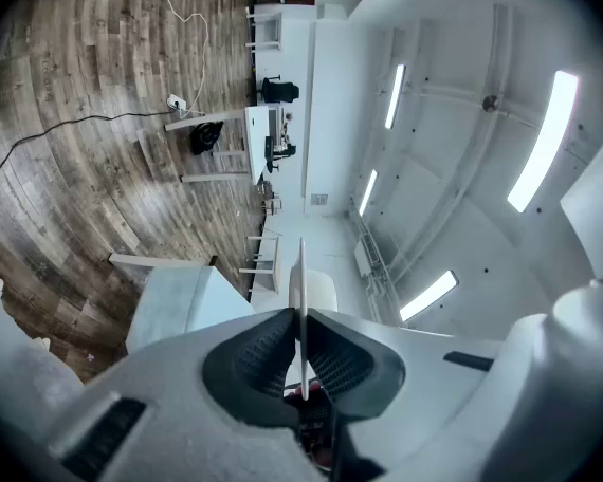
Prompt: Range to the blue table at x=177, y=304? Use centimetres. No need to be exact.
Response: 44cm or so.

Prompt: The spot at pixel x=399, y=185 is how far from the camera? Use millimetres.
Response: It's roughly 3069mm from the lens.

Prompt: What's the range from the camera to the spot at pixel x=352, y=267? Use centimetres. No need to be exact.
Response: 421cm, roughly.

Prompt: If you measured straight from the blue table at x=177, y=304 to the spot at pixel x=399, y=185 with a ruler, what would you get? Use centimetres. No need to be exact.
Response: I'd say 394cm.

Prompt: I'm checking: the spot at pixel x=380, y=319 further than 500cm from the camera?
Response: no

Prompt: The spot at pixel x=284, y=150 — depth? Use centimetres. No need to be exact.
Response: Roughly 369cm from the viewpoint.

